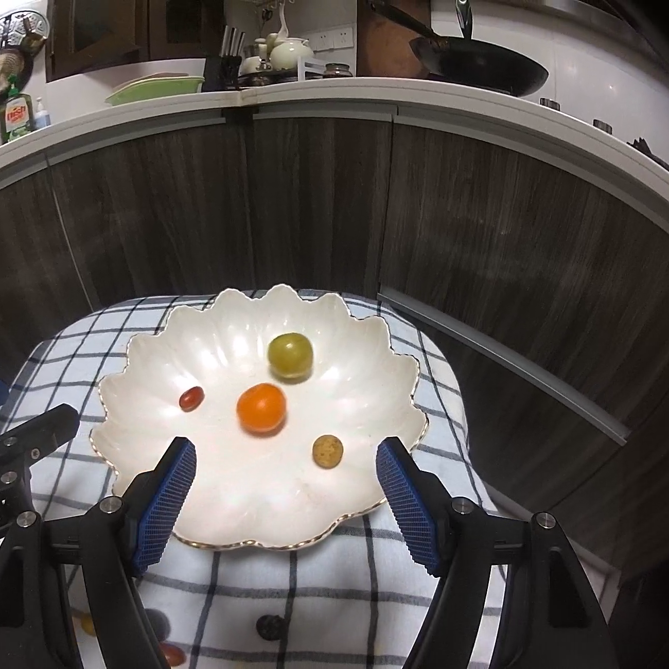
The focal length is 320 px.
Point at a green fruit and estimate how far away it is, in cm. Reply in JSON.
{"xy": [291, 355], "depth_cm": 31.2}
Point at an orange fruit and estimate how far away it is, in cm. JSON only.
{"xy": [261, 408], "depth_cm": 26.5}
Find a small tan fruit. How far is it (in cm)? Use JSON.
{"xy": [328, 452], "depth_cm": 24.7}
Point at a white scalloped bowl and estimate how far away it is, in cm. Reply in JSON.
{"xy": [230, 494], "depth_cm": 24.2}
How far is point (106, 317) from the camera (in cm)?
44.7
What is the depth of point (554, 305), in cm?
34.4
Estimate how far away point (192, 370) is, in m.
0.340
